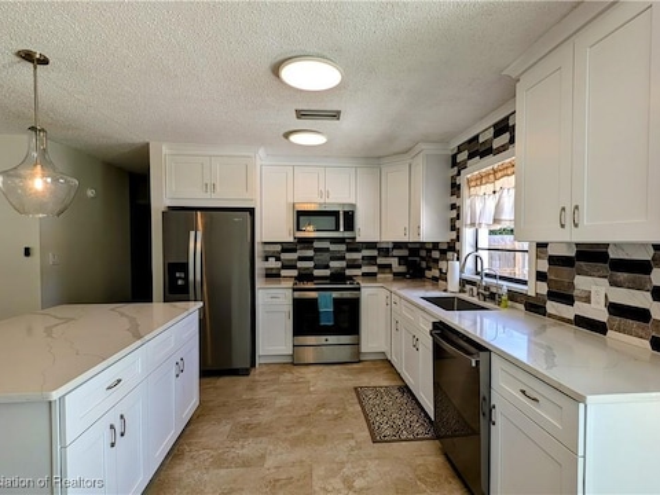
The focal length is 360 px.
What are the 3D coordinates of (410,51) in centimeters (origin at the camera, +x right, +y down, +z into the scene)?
(41, -100, 182)

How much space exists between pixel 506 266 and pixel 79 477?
2.83 metres

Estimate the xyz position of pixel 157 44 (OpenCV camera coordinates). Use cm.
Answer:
(-84, -100, 178)

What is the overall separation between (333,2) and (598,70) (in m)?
1.08

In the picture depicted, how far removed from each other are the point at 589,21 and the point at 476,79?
0.75 metres

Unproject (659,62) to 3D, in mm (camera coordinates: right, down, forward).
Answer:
(1061, -596, 1127)

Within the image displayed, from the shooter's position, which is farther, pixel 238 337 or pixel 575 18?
pixel 238 337

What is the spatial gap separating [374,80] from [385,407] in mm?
2417

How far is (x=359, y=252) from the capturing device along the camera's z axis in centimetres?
459

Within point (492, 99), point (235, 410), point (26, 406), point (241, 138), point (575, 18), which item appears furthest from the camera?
point (241, 138)

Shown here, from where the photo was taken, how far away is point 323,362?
3.90m

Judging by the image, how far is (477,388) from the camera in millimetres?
1711

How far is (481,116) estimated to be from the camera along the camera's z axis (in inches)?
109

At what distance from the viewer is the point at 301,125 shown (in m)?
3.03

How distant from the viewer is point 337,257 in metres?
4.57

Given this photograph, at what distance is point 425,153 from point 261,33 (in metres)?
2.35

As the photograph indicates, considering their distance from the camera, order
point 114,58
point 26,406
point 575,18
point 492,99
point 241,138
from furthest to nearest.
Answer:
point 241,138, point 492,99, point 114,58, point 575,18, point 26,406

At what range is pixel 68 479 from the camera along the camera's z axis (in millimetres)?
1264

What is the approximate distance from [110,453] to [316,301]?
2.46m

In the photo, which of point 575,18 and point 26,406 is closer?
point 26,406

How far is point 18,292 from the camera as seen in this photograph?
11.4 ft

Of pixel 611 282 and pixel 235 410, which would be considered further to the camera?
pixel 235 410

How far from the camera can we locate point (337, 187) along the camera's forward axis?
4.22 m
